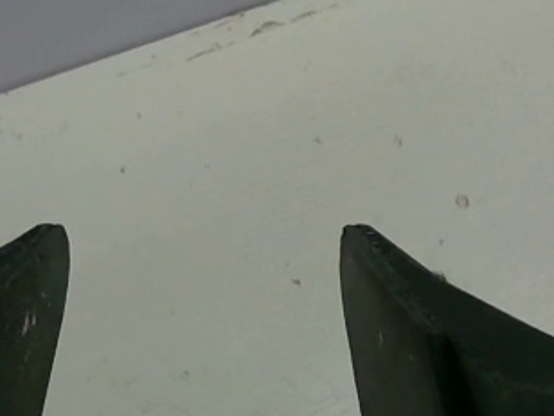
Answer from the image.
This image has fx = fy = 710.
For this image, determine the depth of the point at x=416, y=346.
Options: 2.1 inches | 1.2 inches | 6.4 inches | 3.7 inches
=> 3.7 inches
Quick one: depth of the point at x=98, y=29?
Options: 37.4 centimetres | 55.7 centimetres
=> 37.4 centimetres
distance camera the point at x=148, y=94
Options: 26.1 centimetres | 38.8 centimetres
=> 38.8 centimetres
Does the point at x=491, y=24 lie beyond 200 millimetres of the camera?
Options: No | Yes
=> Yes
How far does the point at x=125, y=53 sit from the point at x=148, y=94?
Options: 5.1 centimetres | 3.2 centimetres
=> 3.2 centimetres
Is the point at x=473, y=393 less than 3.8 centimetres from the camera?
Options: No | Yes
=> No
